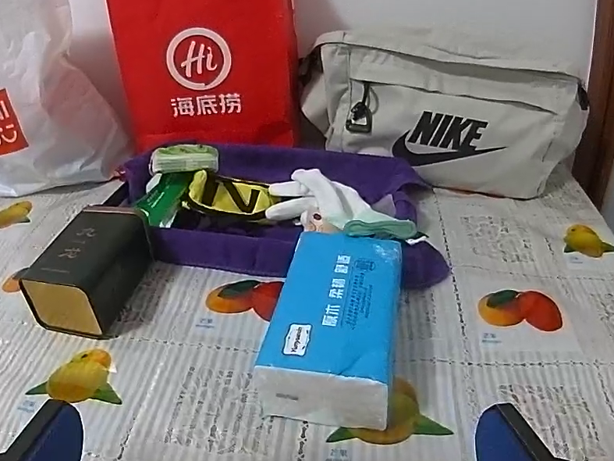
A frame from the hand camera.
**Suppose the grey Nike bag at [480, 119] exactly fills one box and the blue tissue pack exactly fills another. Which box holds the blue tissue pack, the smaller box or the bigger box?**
the smaller box

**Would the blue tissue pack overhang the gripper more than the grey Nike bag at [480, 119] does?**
no

